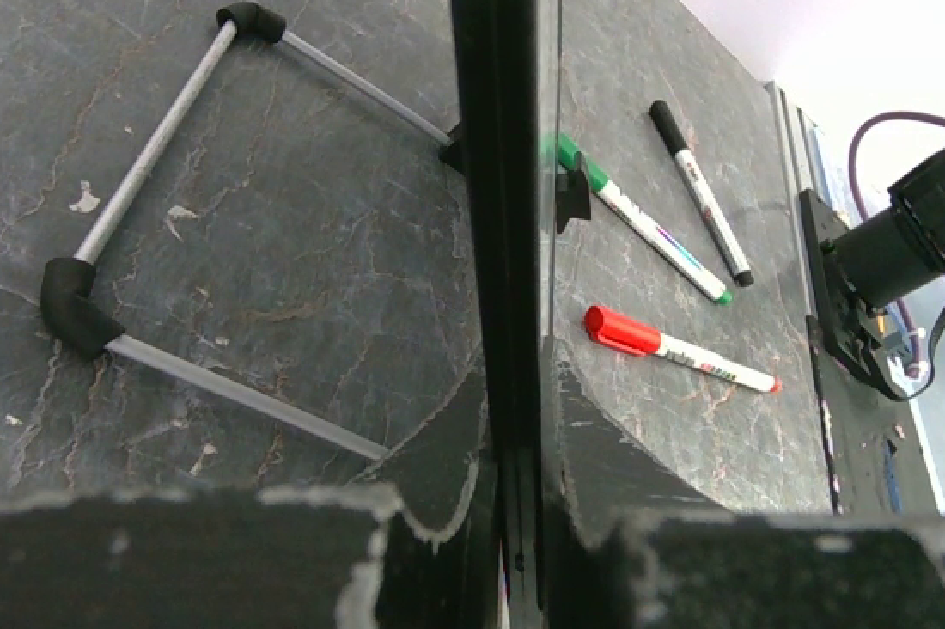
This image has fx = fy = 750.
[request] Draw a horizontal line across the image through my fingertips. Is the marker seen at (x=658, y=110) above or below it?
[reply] In the image, the marker seen at (x=658, y=110) is above the fingertips.
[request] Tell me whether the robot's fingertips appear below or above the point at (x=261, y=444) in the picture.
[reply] The robot's fingertips appear above the point at (x=261, y=444) in the picture.
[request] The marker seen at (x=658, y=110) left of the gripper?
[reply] no
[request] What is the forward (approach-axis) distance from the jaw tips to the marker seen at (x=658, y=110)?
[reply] Looks like 32 centimeters.
